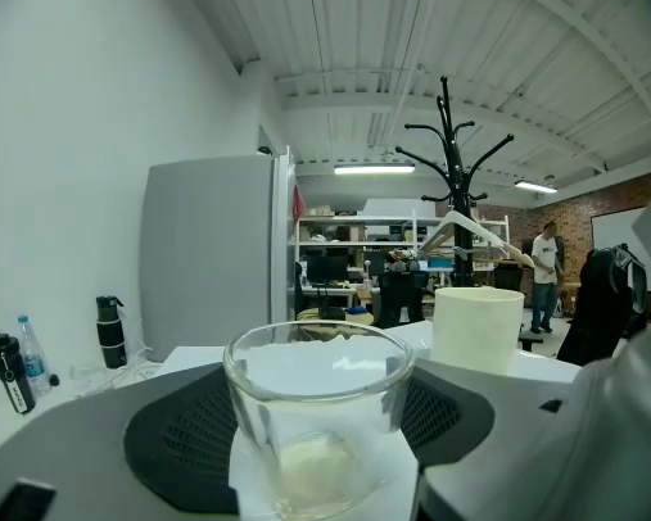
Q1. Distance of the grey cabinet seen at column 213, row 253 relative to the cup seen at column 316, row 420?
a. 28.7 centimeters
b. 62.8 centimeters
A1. b

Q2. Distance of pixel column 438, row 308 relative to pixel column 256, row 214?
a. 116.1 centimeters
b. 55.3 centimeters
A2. b

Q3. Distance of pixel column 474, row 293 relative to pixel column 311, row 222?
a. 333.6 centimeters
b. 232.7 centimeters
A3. a

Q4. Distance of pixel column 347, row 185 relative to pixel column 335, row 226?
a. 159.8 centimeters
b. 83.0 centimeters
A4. b

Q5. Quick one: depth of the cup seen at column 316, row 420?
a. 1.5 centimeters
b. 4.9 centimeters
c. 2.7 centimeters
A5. b

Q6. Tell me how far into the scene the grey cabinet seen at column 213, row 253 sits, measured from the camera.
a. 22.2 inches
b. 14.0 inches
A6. a

